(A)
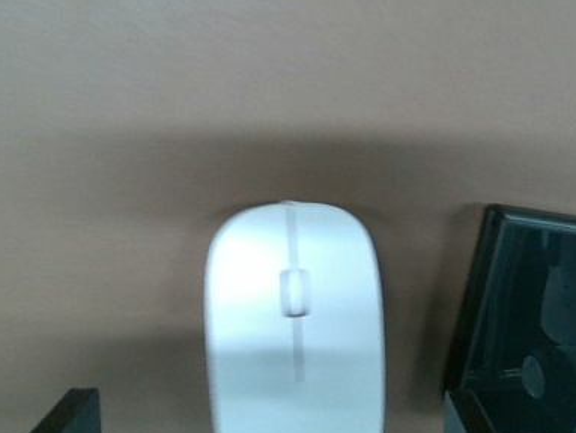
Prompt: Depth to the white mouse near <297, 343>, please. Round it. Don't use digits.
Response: Twenty centimetres.

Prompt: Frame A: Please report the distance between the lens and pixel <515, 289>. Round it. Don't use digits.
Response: Twenty-one centimetres.

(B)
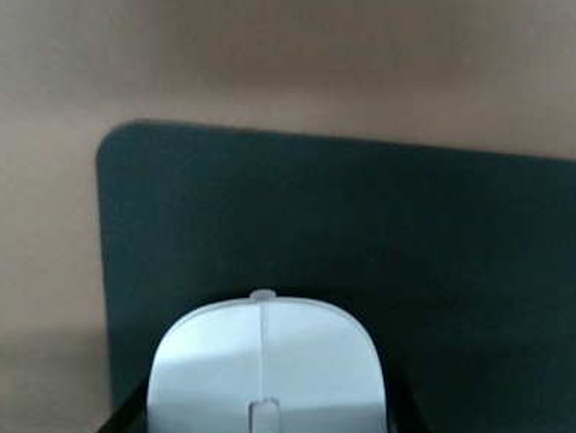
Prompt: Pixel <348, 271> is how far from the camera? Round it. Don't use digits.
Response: Fourteen centimetres.

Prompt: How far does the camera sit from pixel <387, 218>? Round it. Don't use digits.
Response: Thirteen centimetres.

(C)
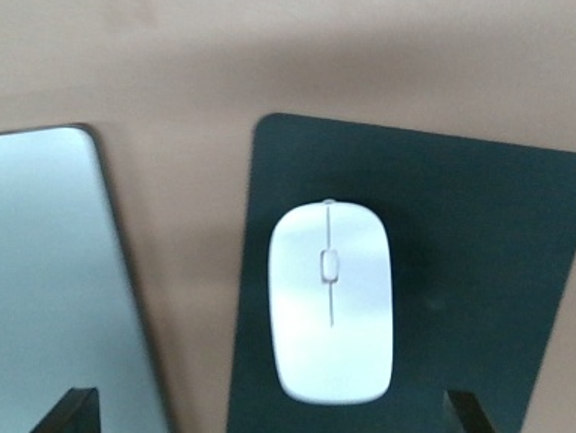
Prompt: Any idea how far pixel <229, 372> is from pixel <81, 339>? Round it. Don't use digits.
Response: Eight centimetres.

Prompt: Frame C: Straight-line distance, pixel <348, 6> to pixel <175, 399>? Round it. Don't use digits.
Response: Twenty-three centimetres.

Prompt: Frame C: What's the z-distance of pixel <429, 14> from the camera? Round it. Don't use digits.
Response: Twenty-four centimetres.

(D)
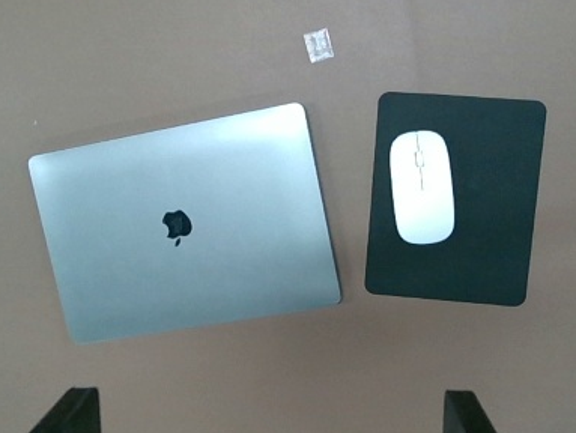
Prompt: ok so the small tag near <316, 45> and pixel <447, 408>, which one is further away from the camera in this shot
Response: The small tag near <316, 45>.

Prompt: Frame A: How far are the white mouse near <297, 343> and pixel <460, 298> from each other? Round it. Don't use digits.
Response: Seven centimetres.

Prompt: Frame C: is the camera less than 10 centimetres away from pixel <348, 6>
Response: Nope.

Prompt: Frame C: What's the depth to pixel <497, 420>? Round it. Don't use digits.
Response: Thirty-two centimetres.

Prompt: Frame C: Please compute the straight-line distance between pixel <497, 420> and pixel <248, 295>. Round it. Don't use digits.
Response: Fifteen centimetres.

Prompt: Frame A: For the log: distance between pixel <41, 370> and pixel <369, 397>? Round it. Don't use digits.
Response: Twelve centimetres.

